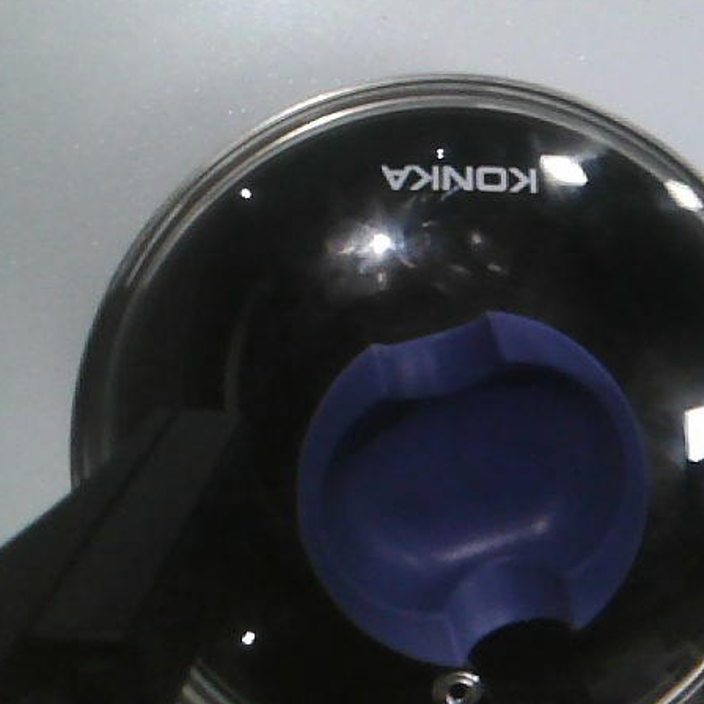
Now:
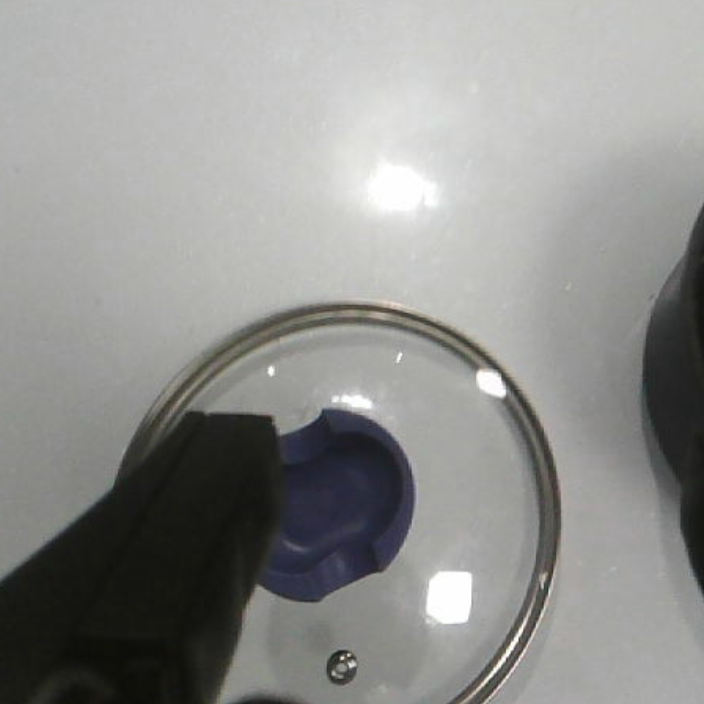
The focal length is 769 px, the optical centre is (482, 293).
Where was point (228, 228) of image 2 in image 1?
out of view
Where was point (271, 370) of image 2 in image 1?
out of view
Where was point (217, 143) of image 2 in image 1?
out of view
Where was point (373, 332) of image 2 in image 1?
out of view
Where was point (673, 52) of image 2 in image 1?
out of view
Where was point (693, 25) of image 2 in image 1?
out of view
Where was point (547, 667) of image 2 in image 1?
out of view
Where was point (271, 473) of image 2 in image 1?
on the gripper
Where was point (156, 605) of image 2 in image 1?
on the gripper
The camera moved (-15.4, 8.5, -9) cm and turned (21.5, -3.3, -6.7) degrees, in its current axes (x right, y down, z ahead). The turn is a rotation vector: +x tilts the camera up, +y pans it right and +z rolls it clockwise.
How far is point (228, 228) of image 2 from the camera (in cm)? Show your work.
Match in image 1: out of view, so can't triangulate
Estimated depth ≈ 35.2 cm
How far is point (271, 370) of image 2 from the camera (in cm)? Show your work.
Match in image 1: out of view, so can't triangulate
Estimated depth ≈ 32.8 cm
